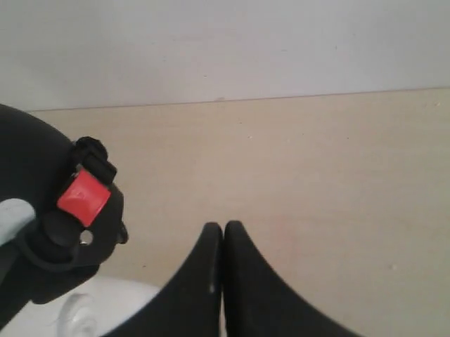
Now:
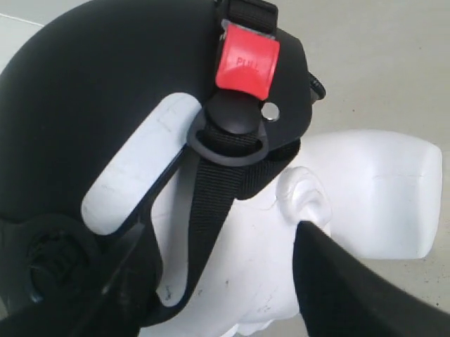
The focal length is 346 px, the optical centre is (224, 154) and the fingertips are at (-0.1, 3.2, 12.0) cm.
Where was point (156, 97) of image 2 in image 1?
[1, 196]
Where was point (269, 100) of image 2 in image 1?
[89, 228]
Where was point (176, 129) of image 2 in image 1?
[7, 226]
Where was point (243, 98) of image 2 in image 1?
[72, 221]
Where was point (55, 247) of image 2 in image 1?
out of view
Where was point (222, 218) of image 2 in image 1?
[13, 313]
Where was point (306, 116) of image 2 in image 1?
[110, 250]
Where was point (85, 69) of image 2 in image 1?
out of view
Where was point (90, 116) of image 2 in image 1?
out of view
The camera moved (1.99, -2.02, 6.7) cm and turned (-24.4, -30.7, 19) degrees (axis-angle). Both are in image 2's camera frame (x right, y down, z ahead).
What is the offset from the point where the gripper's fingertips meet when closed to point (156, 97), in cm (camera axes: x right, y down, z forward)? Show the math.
In image 1: (1, 196)
Lens distortion: small
With the camera's turn undone = (1, 196) rotated by (24.4, 30.7, -19) degrees = (208, 82)
Shift in x = 208 - 156 = 52 px
Pixels from centre = 208 - 224 = -16 px
Depth = (focal length · move right - pixels from centre · move ahead) / shift = (346 · 1.99 - (-16) · 6.7) / 52 = (688.54 - (-107.2)) / 52 = 795.74 / 52 = 15.3 cm
Right of the camera = (x - centre x) · depth / focal length = (156 - 224) · 15.3 / 346 = -3.0 cm
Down from the camera = (y - centre y) · depth / focal length = (97 - 154) · 15.3 / 346 = -2.5 cm
From the fingertips = (right, down, depth) - fingertips = (-3.0, -2.5, 15.3) - (-0.1, 3.2, 12.0) = (-2.9, -5.7, 3.3) cm
Between the fingers? no
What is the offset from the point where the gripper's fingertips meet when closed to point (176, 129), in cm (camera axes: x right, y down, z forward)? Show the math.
In image 1: (7, 226)
Lens distortion: small
With the camera's turn undone = (7, 226) rotated by (24.4, 30.7, -19) degrees = (223, 104)
Shift in x = 223 - 176 = 47 px
Pixels from centre = 223 - 224 = -1 px
Depth = (focal length · move right - pixels from centre · move ahead) / shift = (346 · 1.99 - (-1) · 6.7) / 47 = (688.54 - (-6.7)) / 47 = 695.24 / 47 = 14.8 cm
Right of the camera = (x - centre x) · depth / focal length = (176 - 224) · 14.8 / 346 = -2.1 cm
Down from the camera = (y - centre y) · depth / focal length = (129 - 154) · 14.8 / 346 = -1.1 cm
From the fingertips = (right, down, depth) - fingertips = (-2.1, -1.1, 14.8) - (-0.1, 3.2, 12.0) = (-2.0, -4.3, 2.8) cm
Between the fingers? no
